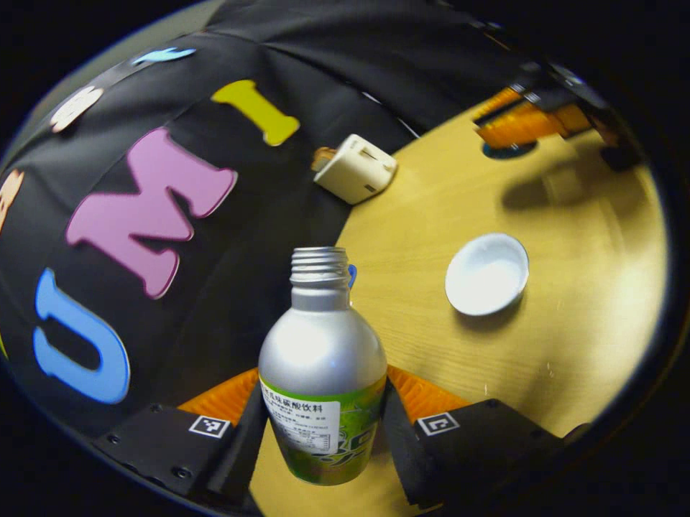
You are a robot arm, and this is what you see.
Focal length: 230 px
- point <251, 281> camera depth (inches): 18
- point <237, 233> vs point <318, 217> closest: point <237, 233>
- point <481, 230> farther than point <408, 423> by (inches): 6
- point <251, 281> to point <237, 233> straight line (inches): 5
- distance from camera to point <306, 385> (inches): 3
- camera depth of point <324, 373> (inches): 3
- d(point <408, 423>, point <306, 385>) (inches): 2
